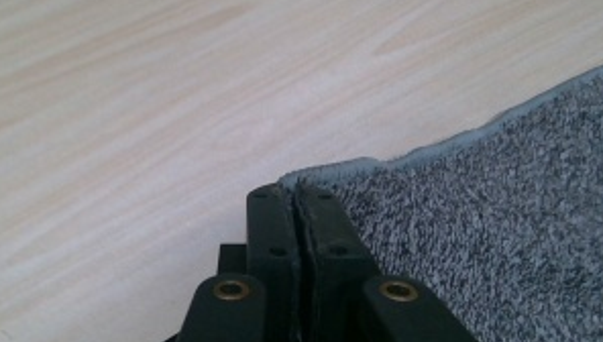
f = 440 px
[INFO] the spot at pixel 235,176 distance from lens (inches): 7.0
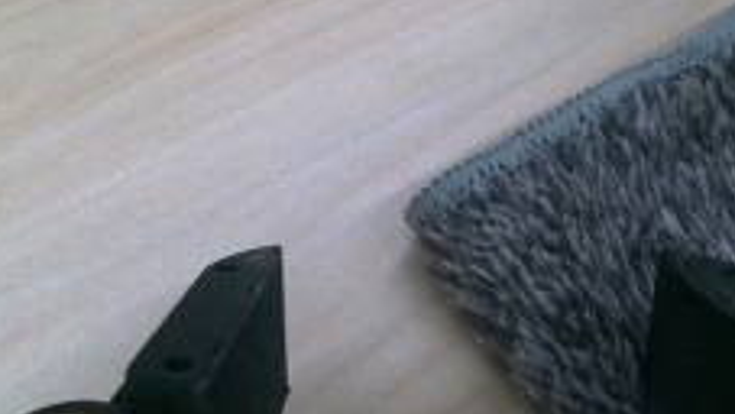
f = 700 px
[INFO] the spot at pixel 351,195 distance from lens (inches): 5.3
